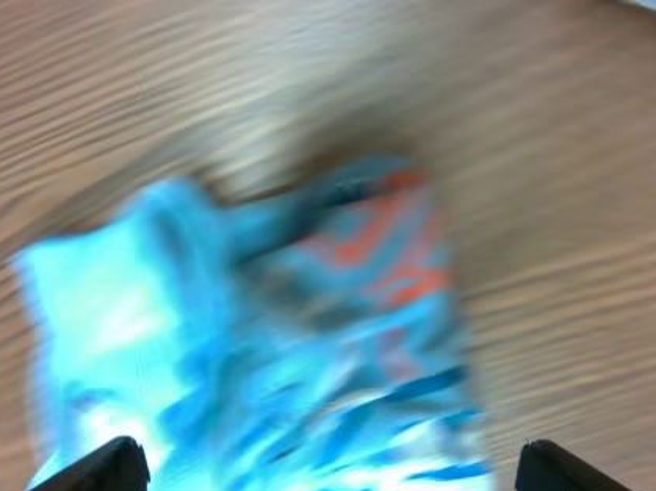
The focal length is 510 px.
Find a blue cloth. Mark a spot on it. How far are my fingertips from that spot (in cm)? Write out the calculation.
Where the fingertips would meet: pixel (329, 465), depth ≈ 9.5 cm
Blue cloth: pixel (249, 330), depth ≈ 23.8 cm
Ahead = object depth - fingertip depth = 23.8 - 9.5 = 14.3 cm
Right of the fingertips ≈ -3.8 cm
Down from the fingertips ≈ -1.1 cm
Total distance = √(ahead² + right² + down²) = √(14.3² + (-3.8)² + (-1.1)²) = 14.8 cm
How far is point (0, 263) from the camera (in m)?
0.25
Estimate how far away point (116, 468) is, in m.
0.08
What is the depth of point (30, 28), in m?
0.22
